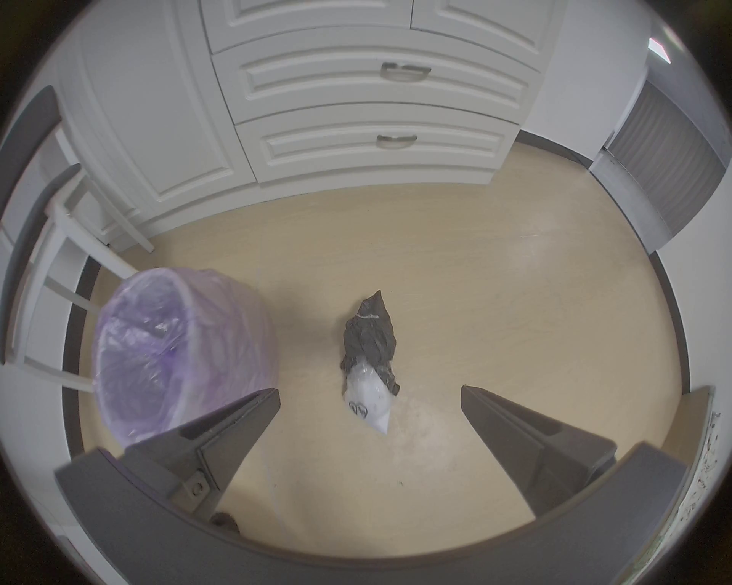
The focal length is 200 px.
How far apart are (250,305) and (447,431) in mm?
419

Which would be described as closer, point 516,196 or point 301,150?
point 301,150

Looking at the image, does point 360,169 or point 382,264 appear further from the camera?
point 360,169

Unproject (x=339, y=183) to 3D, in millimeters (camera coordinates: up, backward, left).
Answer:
(340, -568, 82)

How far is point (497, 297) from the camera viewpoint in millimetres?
439

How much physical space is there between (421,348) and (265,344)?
292mm

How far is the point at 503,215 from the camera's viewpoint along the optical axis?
1.854ft

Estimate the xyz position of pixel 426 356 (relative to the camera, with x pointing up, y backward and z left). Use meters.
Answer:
(-0.128, -0.382, -0.123)

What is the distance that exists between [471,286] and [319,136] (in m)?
0.529

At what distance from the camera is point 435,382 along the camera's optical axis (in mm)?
360

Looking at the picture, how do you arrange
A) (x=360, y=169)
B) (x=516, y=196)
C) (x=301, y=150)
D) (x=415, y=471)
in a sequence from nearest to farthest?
1. (x=415, y=471)
2. (x=301, y=150)
3. (x=360, y=169)
4. (x=516, y=196)

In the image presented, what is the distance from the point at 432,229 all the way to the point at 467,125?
0.323 meters

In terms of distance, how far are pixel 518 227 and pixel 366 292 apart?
570mm

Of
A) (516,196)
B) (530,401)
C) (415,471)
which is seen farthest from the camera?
(516,196)

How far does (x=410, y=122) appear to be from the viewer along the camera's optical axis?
1.305 ft

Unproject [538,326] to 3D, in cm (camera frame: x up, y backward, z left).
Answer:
(-8.6, -40.8, -44.6)

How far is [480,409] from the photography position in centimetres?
7.1

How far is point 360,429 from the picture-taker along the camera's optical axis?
324mm

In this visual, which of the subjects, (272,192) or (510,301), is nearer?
(510,301)

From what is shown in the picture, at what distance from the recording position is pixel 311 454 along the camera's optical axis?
30.0cm

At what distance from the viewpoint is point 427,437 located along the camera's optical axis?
0.316m

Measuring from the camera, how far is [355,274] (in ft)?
1.499

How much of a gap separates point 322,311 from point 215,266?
34.3 cm
